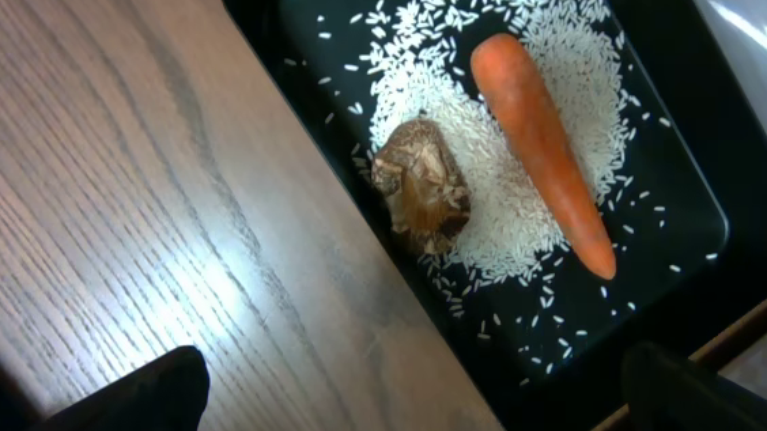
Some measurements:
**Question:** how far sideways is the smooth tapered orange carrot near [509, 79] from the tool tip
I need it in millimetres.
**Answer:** Right 44 millimeters

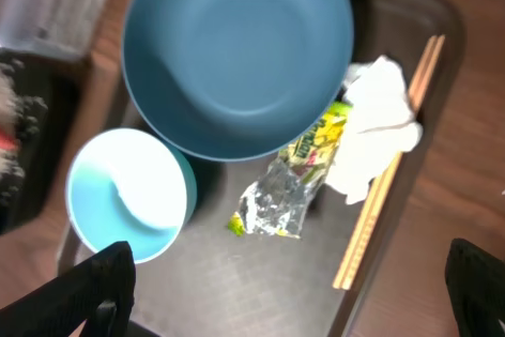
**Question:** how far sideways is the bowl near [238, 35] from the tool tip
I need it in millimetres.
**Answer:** Left 55 millimeters

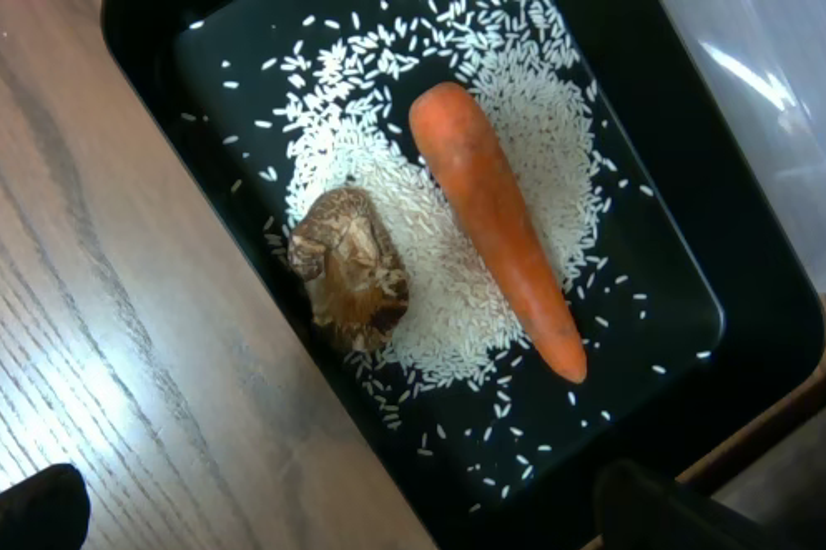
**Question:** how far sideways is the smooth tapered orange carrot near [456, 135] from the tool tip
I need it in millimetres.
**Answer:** Right 44 millimeters

